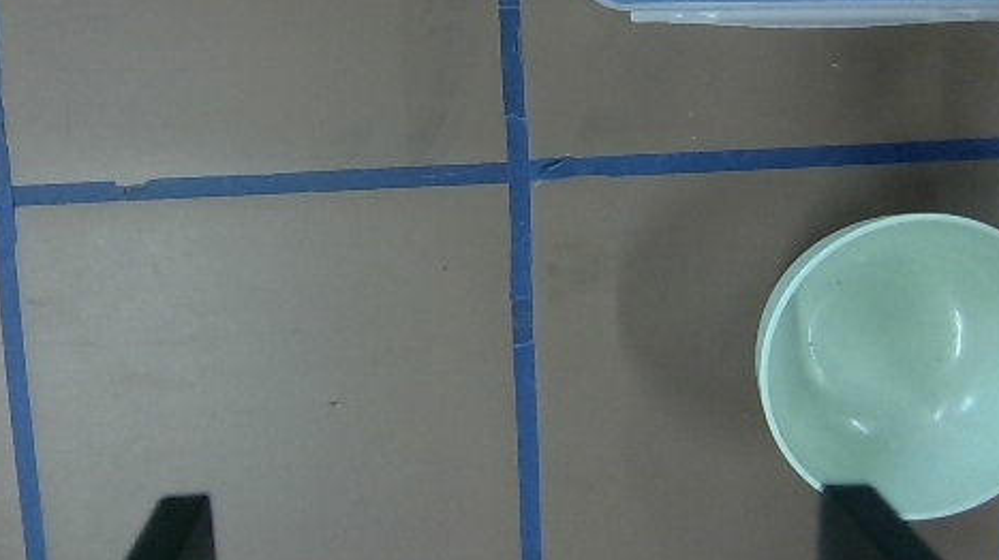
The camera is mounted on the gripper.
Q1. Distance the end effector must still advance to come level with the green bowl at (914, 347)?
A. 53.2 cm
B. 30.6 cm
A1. B

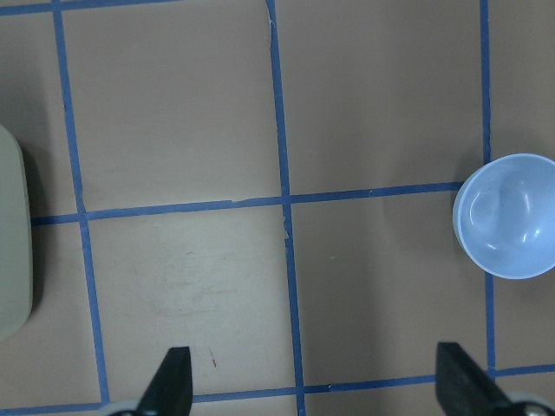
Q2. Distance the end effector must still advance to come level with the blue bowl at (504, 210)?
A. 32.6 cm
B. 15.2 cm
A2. A

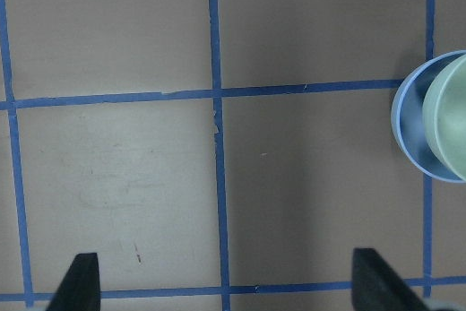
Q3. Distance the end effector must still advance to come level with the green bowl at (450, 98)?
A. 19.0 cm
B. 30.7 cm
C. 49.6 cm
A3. B

